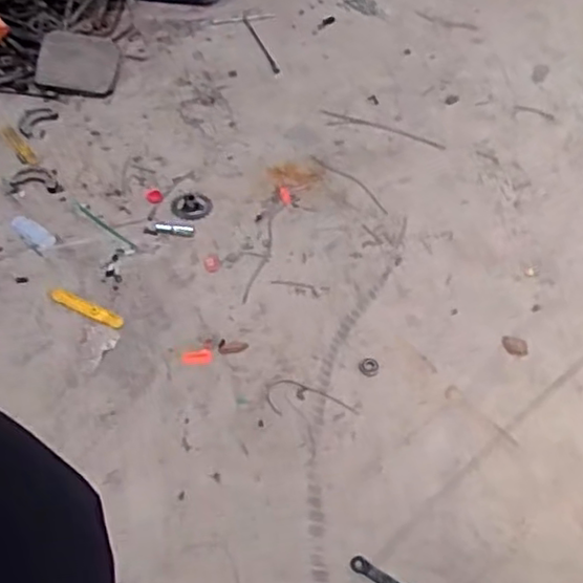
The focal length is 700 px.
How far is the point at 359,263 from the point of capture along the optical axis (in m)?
1.391

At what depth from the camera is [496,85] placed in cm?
183.1

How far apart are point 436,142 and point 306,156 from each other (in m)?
0.322

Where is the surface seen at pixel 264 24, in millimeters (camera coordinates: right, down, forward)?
(-73, -724, 1882)

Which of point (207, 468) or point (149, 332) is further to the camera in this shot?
point (149, 332)

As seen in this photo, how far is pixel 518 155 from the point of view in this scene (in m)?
1.655

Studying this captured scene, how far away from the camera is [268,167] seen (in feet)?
5.068

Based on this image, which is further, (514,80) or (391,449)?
(514,80)

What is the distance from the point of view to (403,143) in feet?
5.417

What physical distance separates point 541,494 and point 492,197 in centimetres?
68.9

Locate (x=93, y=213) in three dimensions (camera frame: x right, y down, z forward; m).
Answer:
(-0.401, -0.159, 1.407)

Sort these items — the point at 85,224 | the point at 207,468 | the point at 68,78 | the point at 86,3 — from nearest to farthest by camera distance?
the point at 207,468, the point at 85,224, the point at 68,78, the point at 86,3

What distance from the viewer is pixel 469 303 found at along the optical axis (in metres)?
1.359

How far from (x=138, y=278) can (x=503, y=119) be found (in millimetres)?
1016

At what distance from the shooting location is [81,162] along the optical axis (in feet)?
4.865

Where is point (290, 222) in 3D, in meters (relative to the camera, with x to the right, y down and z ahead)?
(-0.001, -0.144, 1.451)

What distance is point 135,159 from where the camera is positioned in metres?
1.504

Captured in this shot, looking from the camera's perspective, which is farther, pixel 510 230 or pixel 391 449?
pixel 510 230

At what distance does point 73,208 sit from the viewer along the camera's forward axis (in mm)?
1409

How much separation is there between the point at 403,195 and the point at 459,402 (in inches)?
20.40

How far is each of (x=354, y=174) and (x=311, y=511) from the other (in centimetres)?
79.2

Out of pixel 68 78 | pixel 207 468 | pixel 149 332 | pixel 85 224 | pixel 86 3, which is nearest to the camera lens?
pixel 207 468

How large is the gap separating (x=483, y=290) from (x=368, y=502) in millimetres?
520
